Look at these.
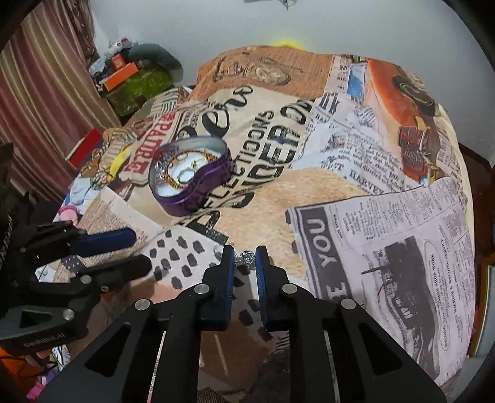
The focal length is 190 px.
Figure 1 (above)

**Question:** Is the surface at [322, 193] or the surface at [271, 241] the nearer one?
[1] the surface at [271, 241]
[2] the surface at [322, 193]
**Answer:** 1

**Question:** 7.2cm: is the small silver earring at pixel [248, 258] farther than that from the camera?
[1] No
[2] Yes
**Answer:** 2

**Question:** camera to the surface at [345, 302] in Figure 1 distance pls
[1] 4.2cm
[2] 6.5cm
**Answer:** 2

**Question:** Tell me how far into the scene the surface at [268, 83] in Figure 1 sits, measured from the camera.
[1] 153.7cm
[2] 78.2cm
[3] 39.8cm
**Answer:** 3

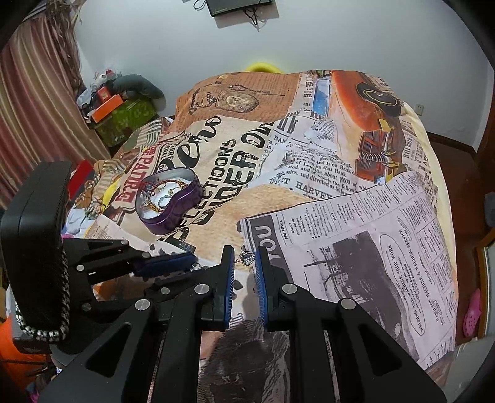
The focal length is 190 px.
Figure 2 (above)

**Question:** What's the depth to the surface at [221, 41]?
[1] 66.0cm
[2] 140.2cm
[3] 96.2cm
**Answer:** 3

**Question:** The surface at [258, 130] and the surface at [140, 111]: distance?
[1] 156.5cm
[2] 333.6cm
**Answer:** 1

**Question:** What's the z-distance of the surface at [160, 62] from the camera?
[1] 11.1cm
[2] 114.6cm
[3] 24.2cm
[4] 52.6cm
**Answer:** 2

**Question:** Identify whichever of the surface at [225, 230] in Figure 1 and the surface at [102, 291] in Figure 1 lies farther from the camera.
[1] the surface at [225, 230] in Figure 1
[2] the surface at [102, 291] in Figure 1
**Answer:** 1

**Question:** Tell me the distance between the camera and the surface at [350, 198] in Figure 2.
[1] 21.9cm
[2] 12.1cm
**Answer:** 1

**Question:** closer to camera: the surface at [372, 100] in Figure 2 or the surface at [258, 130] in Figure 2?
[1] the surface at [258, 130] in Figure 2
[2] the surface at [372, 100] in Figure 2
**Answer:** 1

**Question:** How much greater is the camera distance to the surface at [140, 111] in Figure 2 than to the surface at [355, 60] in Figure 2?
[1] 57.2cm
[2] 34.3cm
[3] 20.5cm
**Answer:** 1

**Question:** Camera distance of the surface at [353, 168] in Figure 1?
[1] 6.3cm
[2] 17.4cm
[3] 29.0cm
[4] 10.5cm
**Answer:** 2

